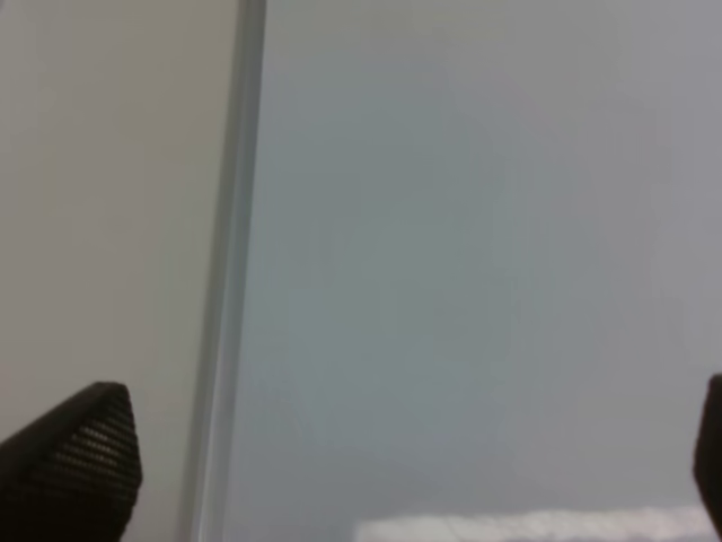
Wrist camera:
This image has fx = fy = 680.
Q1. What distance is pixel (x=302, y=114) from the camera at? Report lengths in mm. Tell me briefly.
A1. Pixel (x=302, y=114) sits 446 millimetres from the camera.

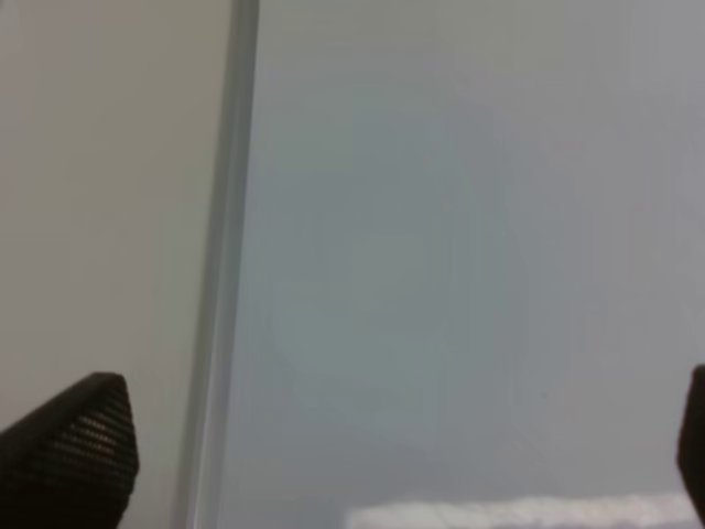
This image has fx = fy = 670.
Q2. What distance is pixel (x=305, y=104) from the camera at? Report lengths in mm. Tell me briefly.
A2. Pixel (x=305, y=104) sits 448 millimetres from the camera.

